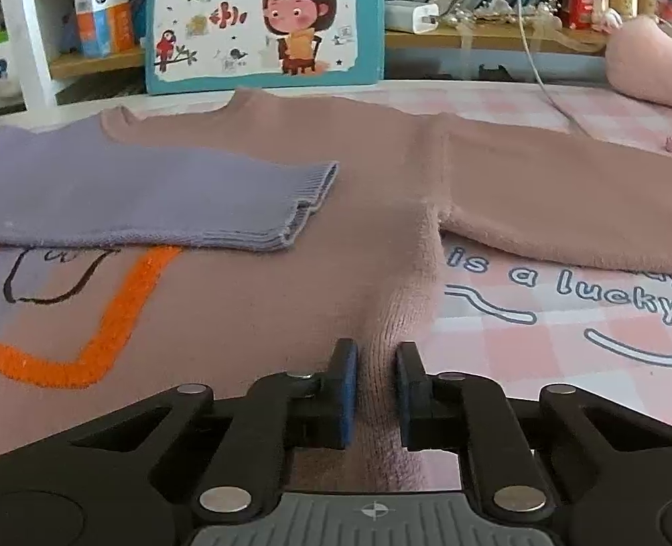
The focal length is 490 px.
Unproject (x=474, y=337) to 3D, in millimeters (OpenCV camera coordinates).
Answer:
(51, 25, 183)

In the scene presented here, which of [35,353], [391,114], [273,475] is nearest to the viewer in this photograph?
[273,475]

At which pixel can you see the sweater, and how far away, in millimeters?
(268, 218), 240 millimeters

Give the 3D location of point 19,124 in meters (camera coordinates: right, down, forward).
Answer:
(-0.365, -0.159, 0.471)

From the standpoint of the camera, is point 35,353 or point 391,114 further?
point 391,114

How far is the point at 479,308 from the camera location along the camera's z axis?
0.638ft

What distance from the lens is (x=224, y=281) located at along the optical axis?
0.690 feet

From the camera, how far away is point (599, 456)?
0.062 meters

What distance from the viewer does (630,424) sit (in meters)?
0.071

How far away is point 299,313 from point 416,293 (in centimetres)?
4.5

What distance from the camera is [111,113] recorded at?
0.376m

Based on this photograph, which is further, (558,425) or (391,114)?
(391,114)

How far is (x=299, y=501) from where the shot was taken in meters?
0.059

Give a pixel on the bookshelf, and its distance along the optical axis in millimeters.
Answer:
[488, 36], 423 millimeters

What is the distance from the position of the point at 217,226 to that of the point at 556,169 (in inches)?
7.51

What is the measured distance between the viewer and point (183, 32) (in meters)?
0.444

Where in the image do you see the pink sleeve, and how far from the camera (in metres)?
[656, 218], 0.222 metres

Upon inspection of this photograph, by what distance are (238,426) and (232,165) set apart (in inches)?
8.99

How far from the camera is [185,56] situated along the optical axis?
1.483ft

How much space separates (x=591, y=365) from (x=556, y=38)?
37.2cm
